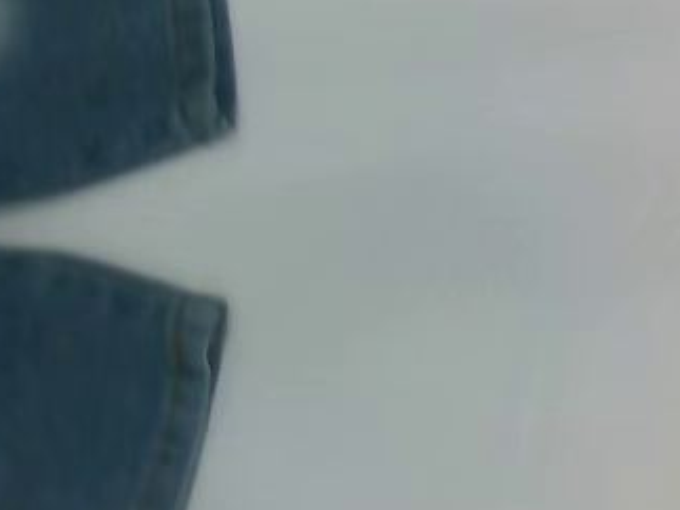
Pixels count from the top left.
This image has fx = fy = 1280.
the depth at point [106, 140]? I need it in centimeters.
54.5

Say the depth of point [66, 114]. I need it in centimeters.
55.2

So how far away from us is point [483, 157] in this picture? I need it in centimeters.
52.6

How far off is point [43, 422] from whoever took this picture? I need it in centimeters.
49.1

